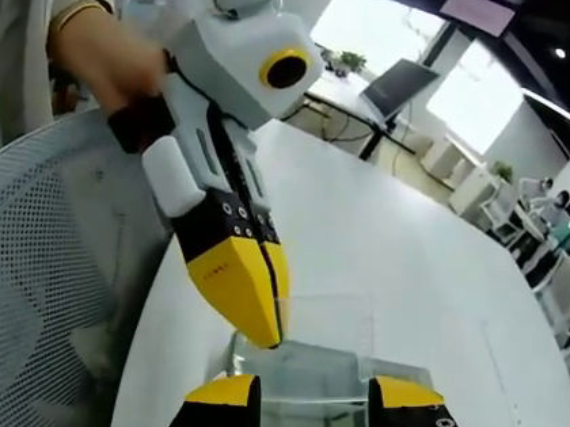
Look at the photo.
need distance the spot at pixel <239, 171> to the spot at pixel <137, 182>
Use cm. 15.2 cm
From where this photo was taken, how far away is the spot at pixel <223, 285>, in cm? 10.9 cm
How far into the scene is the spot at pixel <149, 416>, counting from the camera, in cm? 16.1 cm
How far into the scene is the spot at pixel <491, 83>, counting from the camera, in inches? 149.0 in
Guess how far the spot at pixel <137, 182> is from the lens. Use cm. 24.7 cm
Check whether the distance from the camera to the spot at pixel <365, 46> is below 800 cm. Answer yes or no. yes
